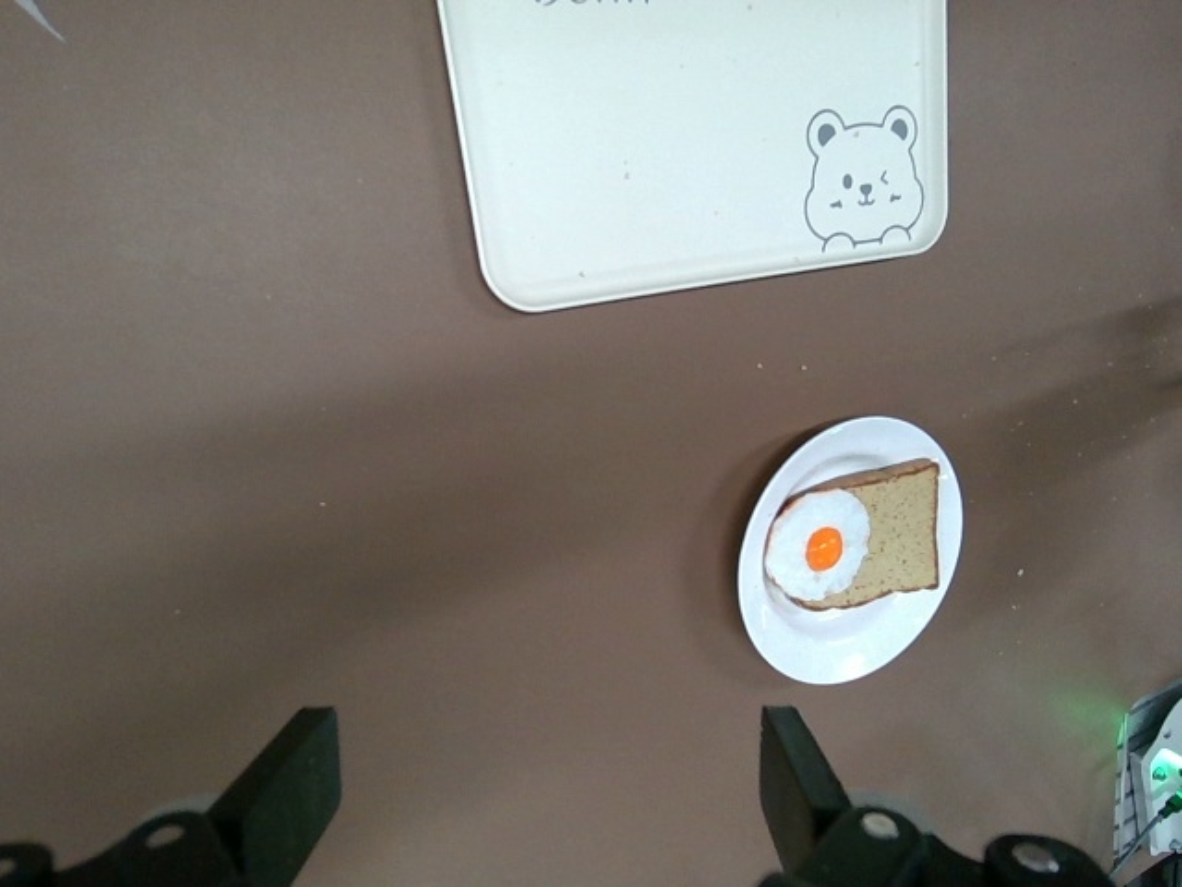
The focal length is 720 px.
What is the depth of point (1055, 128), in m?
0.605
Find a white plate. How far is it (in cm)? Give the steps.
Pixel: (835, 645)
Opposite edges: (787, 675), (912, 425)
Apparent size = √((912 - 787)² + (675 - 425)²) = 280 px
True size ≈ 22.3 cm
Distance = focal length × true size / apparent size = 720 × 22.3 / 280 = 57.3 cm
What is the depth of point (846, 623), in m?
0.600
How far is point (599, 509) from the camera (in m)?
0.509
